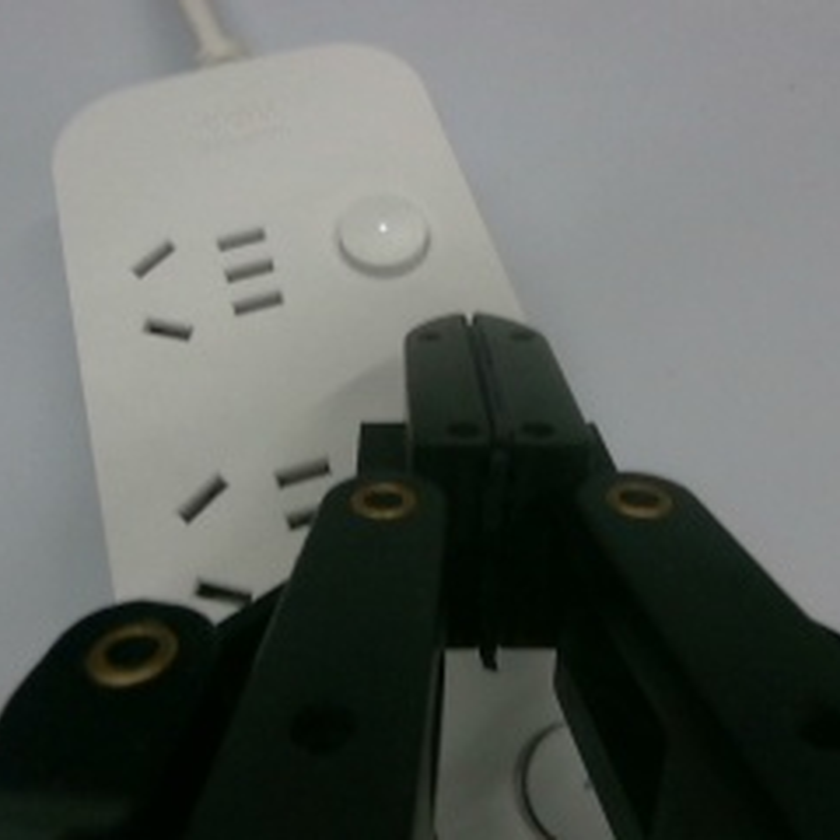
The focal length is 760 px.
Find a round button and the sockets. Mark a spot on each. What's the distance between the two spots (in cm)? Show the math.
Round button: pixel (383, 239), depth ≈ 12.3 cm
Sockets: pixel (201, 278), depth ≈ 12.2 cm
Gap across the image ≈ 3.0 cm
Depth gap = 12.3 − 12.2 = 0.1 cm
Distance = √(gap across the image² + depth gap²) = √(3.0² + 0.1²) = 3.0 cm
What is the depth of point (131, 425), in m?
0.11
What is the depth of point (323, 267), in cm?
12.3
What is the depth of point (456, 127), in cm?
17.5
